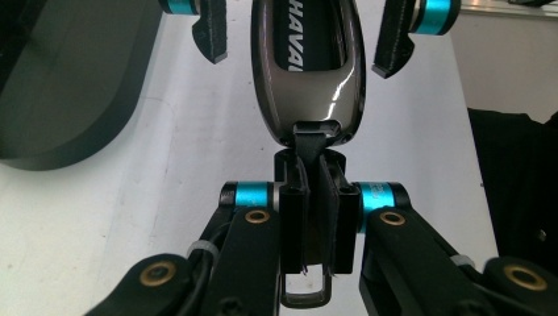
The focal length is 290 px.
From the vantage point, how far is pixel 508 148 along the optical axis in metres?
0.341

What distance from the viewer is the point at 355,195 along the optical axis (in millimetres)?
80

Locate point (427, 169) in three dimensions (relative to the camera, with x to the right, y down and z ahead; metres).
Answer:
(0.124, 0.009, 0.238)

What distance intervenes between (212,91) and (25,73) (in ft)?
0.621

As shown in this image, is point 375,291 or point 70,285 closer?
point 375,291

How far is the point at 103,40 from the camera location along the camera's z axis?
0.964ft

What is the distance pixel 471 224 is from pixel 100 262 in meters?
0.289

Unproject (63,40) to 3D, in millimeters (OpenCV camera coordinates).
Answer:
(-224, -123, 295)

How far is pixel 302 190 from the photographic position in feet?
0.275

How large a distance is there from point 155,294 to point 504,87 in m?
1.242

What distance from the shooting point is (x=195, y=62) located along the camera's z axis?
28.2cm

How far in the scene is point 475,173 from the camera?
23.6cm

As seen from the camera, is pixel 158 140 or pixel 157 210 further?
pixel 158 140

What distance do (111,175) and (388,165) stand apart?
23.5 centimetres

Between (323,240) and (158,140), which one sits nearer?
(323,240)

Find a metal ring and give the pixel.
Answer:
(305, 296)

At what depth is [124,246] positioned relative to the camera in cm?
22.1

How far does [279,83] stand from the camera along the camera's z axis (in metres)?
0.095
